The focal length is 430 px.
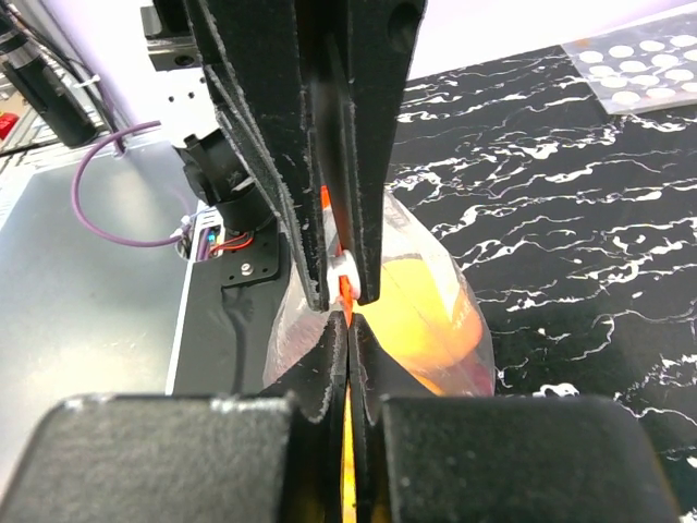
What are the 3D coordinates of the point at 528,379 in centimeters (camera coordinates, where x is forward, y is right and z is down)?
(36.0, 14.9, 9.6)

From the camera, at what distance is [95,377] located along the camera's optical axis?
1.470 feet

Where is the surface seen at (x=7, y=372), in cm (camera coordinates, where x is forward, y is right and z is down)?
(47.6, -39.1, 12.0)

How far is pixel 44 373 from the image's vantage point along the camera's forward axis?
0.466 metres

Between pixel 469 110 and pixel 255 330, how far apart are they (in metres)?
0.426

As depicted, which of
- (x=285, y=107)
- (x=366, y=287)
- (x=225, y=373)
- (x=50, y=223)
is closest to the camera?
(x=285, y=107)

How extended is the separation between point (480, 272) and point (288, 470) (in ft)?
1.382

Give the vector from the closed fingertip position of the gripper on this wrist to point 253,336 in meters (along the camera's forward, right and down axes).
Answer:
(0.291, -0.101, 0.053)

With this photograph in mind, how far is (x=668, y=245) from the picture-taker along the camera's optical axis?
0.412 meters

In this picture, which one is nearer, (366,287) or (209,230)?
(366,287)

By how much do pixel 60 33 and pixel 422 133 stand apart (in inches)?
21.51

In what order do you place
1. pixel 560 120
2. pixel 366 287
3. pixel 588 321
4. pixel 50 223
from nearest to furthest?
pixel 366 287, pixel 588 321, pixel 560 120, pixel 50 223

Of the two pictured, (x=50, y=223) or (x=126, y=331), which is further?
(x=50, y=223)

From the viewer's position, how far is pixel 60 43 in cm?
62.6

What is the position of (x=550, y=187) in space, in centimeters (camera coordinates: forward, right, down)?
(48.6, 22.7, -9.0)

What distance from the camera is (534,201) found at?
480 mm

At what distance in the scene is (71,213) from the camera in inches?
25.41

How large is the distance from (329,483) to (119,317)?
1.678 ft

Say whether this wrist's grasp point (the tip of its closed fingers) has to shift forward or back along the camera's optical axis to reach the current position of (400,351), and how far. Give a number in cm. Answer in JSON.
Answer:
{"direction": "forward", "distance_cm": 9.9}

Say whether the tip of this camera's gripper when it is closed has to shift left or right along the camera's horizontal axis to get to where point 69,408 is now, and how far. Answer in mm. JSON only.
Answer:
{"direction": "left", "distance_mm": 21}

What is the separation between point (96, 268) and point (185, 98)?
294mm

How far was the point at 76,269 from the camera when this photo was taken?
561mm

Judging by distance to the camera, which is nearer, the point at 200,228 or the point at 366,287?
the point at 366,287

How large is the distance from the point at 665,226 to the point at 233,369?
456 millimetres

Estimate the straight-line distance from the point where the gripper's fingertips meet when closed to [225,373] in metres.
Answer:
0.308

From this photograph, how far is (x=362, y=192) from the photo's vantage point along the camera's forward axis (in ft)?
0.369

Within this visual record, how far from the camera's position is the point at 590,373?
353 mm
